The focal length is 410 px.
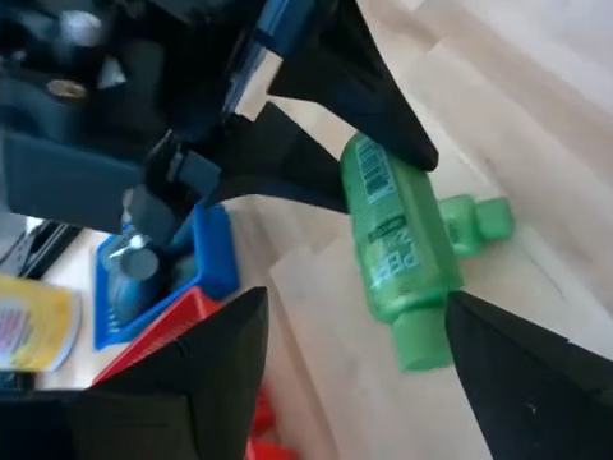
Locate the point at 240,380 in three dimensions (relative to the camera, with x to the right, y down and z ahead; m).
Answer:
(-0.013, 0.030, 0.082)

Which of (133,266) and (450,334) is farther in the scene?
(133,266)

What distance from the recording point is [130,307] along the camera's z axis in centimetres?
34.0

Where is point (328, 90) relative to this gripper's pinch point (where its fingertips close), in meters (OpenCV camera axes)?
(-0.006, -0.067, 0.030)

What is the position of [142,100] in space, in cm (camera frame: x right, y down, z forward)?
(-5.4, -4.3, 13.8)

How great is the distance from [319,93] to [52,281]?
619mm

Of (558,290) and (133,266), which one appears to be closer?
(558,290)

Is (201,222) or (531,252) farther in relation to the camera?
(201,222)

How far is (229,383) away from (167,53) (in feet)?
0.35

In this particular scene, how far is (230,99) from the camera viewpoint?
0.526 ft

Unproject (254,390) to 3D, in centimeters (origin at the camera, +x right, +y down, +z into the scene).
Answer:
(-1.2, 3.6, 9.2)

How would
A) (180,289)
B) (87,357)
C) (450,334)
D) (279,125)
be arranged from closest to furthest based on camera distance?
(450,334)
(279,125)
(180,289)
(87,357)

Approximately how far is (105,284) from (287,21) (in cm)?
36.9

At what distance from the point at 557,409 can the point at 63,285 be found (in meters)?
0.66

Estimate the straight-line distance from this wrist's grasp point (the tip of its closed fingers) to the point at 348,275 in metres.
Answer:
0.20

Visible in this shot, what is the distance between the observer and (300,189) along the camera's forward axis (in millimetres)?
182

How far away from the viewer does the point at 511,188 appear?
0.25 m

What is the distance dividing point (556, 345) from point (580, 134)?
0.21 metres

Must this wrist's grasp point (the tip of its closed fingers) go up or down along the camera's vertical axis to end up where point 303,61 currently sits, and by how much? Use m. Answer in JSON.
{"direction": "up", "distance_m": 0.071}

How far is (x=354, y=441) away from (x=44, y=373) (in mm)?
472

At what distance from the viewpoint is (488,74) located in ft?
0.93

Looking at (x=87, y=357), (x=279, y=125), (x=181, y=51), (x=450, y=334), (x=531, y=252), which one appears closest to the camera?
(x=450, y=334)

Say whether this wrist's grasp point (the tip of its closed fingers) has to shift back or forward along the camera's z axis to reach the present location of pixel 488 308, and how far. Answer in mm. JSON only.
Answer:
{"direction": "back", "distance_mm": 18}

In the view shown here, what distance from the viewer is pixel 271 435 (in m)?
0.30

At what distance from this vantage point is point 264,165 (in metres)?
0.18

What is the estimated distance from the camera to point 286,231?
356 mm

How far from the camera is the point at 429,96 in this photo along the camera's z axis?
30.8 centimetres
